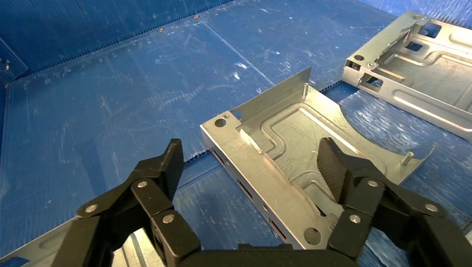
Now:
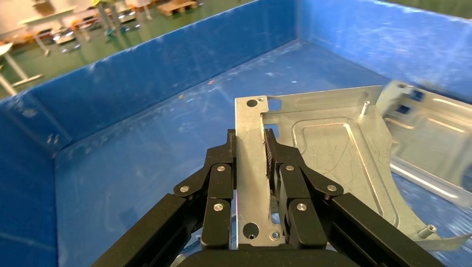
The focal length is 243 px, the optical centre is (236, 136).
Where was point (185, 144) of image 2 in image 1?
[160, 76]
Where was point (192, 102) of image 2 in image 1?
[173, 35]
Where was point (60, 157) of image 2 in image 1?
[13, 87]
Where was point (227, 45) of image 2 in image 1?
out of view
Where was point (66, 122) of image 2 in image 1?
[19, 45]
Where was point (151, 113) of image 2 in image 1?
[125, 46]
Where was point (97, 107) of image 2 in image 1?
[58, 30]
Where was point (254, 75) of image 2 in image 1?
[245, 10]
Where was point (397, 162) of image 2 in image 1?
[405, 93]
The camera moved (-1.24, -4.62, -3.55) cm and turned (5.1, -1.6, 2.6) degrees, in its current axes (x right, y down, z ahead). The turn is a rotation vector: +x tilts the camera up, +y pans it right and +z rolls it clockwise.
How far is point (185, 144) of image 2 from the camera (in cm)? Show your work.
In image 1: (160, 76)
Lens distortion: small
Corrected for the turn = (160, 76) rotated by (-5.1, 1.6, -2.6) degrees = (167, 102)
Shift in y = 102 - 144 = -42 px
Pixels from centre = 102 - 136 = -34 px
Depth = (focal length * move down - pixels from centre * move ahead) / shift = (243 * (-4.62) - (-34) * (-3.55)) / (-42) = (-1122.66 - 120.7) / (-42) = -1243.36 / (-42) = 29.6 cm
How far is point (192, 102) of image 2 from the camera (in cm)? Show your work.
In image 1: (173, 35)
Lens distortion: small
Corrected for the turn = (173, 35) rotated by (-5.1, 1.6, -2.6) degrees = (178, 63)
Shift in y = 63 - 102 = -39 px
Pixels from centre = 63 - 136 = -73 px
Depth = (focal length * move down - pixels from centre * move ahead) / shift = (243 * (-4.62) - (-73) * (-3.55)) / (-39) = (-1122.66 - 259.15) / (-39) = -1381.81 / (-39) = 35.4 cm
